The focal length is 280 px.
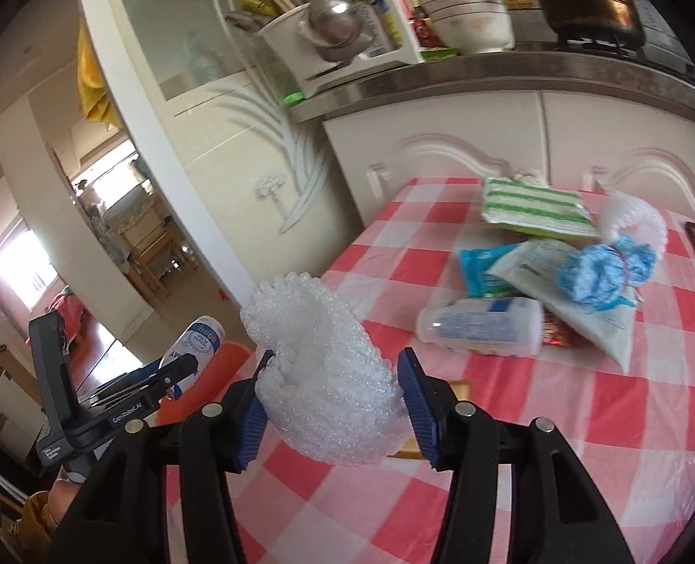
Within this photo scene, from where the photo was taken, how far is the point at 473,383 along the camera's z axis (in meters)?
0.187

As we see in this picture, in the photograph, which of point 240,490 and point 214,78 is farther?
point 214,78

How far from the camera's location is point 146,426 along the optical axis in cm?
6.0

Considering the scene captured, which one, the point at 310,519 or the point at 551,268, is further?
the point at 551,268

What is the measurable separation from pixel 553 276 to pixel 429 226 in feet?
0.628

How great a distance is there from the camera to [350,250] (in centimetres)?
38.0

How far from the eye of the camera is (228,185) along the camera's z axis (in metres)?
0.471

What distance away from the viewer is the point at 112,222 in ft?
4.923

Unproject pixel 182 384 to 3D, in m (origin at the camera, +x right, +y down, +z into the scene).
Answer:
(-0.144, 0.090, 0.201)

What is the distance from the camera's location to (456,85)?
31.1 centimetres

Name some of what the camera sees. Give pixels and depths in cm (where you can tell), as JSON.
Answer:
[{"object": "crumpled blue tuft", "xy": [603, 272]}, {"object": "white pouch", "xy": [585, 316]}, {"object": "blue wrapper", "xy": [480, 268], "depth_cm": 24.4}, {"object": "green striped packet", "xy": [535, 206], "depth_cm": 22.9}]

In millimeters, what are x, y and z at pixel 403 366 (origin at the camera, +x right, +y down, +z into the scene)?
(22, 34, 107)

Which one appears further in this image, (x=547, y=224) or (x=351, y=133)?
(x=351, y=133)

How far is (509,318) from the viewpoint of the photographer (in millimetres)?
158

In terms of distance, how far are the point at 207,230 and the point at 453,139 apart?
432 mm

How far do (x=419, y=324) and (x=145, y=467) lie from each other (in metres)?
0.207

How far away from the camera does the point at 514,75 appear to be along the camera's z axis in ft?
0.781

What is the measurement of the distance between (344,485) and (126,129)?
0.519m
